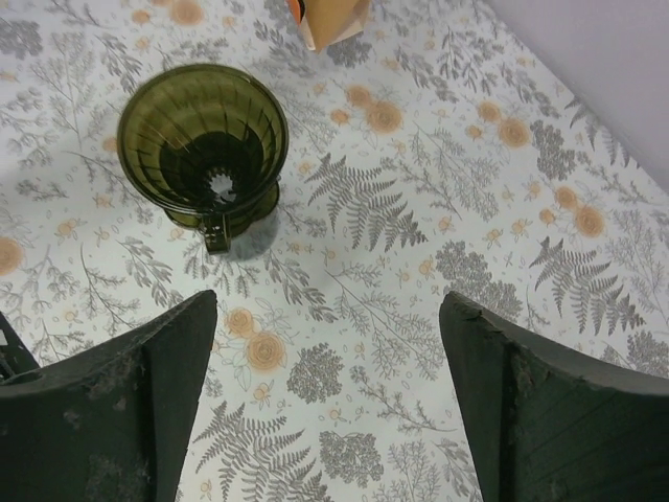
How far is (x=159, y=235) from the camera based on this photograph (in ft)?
1.465

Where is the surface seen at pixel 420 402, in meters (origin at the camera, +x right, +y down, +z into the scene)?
(0.095, 0.161, 0.441)

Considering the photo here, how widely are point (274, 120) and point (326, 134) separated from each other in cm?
23.1

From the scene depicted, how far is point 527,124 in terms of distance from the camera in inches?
20.97

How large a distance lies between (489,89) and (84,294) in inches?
21.51

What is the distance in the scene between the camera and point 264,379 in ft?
1.401

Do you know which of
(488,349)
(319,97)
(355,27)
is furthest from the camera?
(319,97)

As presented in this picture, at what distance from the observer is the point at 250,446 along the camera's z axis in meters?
0.411

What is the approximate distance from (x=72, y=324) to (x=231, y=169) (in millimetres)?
248

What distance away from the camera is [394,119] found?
20.14 inches

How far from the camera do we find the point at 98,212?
444 millimetres

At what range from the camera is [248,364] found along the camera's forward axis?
0.428 m

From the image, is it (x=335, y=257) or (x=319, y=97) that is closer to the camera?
(x=335, y=257)

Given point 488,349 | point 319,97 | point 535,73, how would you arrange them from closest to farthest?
point 488,349, point 319,97, point 535,73

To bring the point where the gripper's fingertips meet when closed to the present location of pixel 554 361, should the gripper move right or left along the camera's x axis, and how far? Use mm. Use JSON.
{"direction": "right", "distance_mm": 47}

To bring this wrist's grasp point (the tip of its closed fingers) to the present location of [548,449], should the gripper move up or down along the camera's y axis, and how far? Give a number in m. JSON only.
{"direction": "down", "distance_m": 0.020}

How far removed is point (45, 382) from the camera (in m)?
0.073

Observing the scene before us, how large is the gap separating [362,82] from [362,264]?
0.235 m

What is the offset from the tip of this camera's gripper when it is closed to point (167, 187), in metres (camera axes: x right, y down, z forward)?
(-0.110, -0.062, 0.128)

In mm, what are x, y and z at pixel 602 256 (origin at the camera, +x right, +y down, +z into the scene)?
(335, 5, 504)

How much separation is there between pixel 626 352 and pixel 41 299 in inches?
25.84

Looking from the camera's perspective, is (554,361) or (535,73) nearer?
(554,361)

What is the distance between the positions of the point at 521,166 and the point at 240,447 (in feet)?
1.521

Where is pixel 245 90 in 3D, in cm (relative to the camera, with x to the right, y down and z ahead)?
(-5.9, -11.0, 27.7)

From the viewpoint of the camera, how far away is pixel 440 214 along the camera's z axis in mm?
491

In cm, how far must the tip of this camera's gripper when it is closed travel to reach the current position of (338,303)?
30.7
